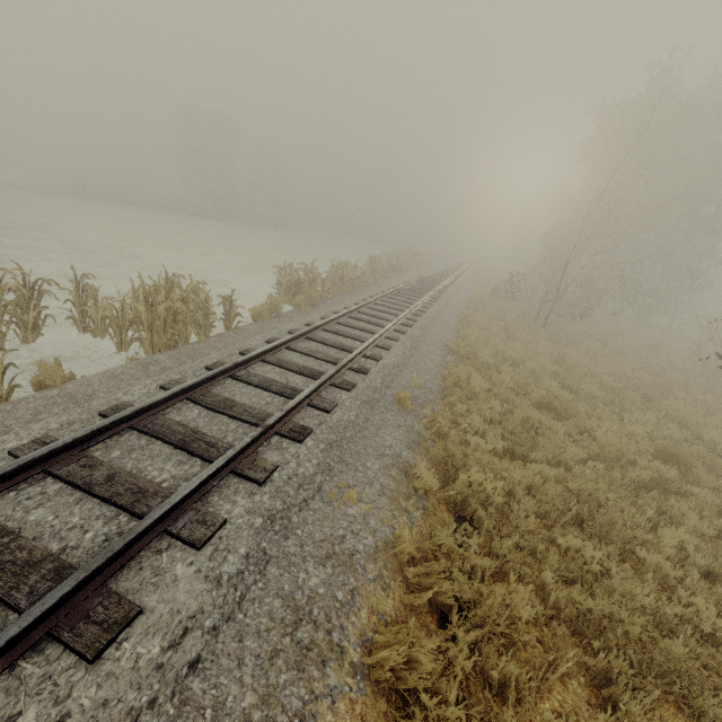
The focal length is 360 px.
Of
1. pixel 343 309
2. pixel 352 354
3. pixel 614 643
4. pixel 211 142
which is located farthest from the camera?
pixel 211 142

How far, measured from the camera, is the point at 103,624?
260 centimetres

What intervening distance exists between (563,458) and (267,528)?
5.84m

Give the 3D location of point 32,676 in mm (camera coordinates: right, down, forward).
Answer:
(-2101, 2015, 2307)

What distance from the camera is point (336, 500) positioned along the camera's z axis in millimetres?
4457

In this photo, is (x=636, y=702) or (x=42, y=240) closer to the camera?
(x=636, y=702)

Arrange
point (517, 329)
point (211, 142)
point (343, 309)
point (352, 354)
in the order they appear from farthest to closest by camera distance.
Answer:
point (211, 142), point (517, 329), point (343, 309), point (352, 354)

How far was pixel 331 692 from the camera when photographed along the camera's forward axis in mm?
2748

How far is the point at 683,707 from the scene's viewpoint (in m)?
3.38

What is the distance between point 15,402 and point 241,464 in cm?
340

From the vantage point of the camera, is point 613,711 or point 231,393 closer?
point 613,711

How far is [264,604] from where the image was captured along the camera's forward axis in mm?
3154

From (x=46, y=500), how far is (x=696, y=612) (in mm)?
7186

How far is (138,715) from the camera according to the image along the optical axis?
2.31 m

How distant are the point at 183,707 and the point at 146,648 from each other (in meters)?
0.47

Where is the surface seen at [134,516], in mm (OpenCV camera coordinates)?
(-2192, 1503, 3498)

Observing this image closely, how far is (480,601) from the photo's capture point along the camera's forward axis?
4109 mm

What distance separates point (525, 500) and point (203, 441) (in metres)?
4.76

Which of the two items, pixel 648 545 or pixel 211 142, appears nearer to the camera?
pixel 648 545

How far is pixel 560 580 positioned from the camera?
185 inches

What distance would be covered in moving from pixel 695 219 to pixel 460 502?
88.5 ft
